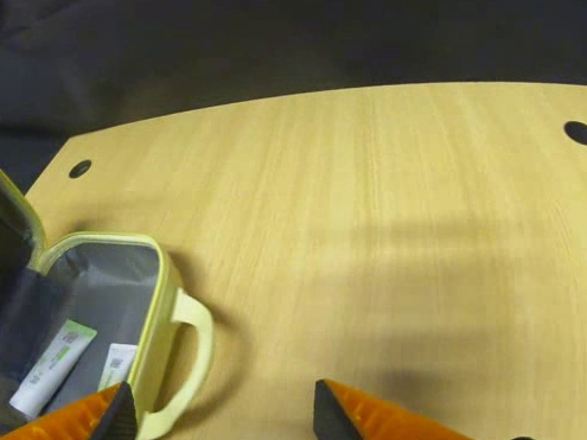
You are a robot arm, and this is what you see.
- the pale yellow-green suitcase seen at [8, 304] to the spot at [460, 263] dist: 511 millimeters
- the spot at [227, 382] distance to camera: 333 millimeters
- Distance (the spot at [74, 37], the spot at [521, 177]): 694 millimeters
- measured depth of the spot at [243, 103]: 665 millimeters
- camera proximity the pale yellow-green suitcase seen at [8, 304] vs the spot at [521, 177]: The pale yellow-green suitcase seen at [8, 304]
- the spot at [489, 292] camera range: 336 millimeters
